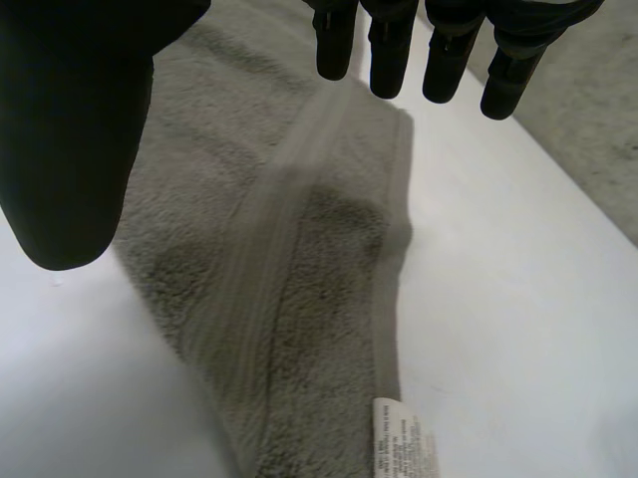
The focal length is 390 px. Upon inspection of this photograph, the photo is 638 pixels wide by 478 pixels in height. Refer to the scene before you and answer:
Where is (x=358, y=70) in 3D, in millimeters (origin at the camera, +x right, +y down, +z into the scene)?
(41, -159, 376)

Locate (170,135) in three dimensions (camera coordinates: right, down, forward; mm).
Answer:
(-79, -55, 214)

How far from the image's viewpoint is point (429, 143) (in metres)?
0.375

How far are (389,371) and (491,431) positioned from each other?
0.071 meters

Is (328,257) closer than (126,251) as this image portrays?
No

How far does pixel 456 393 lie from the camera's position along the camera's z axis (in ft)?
0.713

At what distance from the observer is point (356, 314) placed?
0.687 feet

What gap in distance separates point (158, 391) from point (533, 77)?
63.4cm

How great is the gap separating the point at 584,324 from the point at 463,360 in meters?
0.165

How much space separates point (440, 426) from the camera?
0.659ft

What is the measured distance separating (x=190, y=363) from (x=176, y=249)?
0.172ft

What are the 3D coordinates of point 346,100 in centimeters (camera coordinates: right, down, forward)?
(2.6, -11.5, 33.3)

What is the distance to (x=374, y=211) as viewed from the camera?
268 mm

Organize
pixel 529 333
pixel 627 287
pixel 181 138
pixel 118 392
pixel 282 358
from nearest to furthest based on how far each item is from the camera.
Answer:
1. pixel 118 392
2. pixel 282 358
3. pixel 181 138
4. pixel 529 333
5. pixel 627 287

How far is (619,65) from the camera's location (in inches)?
19.46

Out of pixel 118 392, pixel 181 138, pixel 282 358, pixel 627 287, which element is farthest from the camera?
pixel 627 287

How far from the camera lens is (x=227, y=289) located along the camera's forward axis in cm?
18.0

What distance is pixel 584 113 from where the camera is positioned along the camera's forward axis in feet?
1.742

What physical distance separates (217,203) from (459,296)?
0.171 meters

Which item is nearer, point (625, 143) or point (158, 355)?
point (158, 355)

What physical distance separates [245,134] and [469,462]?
0.720 ft

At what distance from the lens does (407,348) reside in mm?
220

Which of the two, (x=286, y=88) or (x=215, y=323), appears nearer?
(x=215, y=323)
